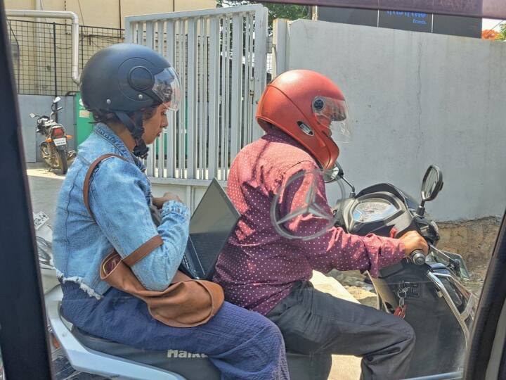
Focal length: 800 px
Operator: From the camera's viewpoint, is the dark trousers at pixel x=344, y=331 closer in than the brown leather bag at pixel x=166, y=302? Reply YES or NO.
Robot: NO
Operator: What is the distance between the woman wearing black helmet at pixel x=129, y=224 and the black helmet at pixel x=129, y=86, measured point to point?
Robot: 46.4 centimetres
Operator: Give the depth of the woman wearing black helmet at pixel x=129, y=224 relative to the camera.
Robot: 221.5 centimetres
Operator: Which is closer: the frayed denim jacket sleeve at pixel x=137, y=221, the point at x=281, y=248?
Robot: the frayed denim jacket sleeve at pixel x=137, y=221
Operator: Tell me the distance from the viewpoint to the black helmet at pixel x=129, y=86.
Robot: 243.2 centimetres
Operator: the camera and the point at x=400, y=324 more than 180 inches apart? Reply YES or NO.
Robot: NO
